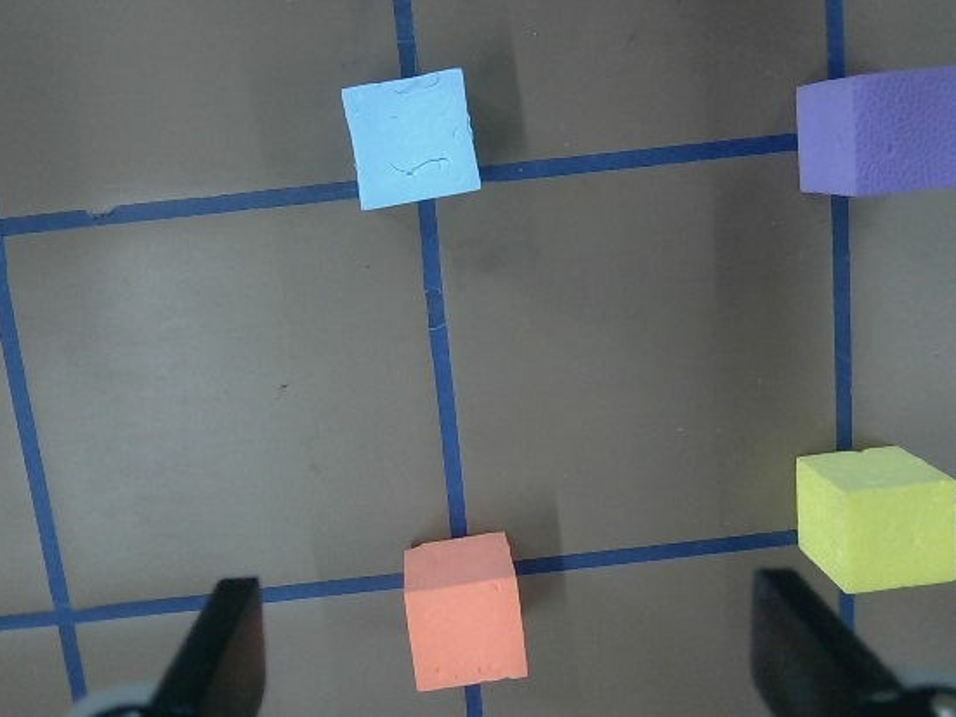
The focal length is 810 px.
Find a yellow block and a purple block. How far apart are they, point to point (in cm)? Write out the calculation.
Yellow block: at (875, 519), depth: about 43.1 cm
Purple block: at (885, 134), depth: about 39.4 cm
Offset in the image plane: about 19.9 cm
Depth offset = 43.1 - 39.4 = 3.7 cm
Distance = sqrt(offset in the image plane^2 + depth offset^2) = sqrt(19.9^2 + 3.7^2) = 20.2 cm
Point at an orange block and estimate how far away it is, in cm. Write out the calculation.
Position in the image: (462, 610)
Edges: (453, 539), (473, 685)
Span in pixels = sqrt((473 - 453)^2 + (685 - 539)^2) = 147 px
Actual span: about 8.0 cm
Depth = focal length * actual span / span in pixels = 810 * 8.0 / 147 = 44.1 cm
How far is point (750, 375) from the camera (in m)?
0.479
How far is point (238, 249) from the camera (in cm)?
45.9
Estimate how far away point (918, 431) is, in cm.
48.7
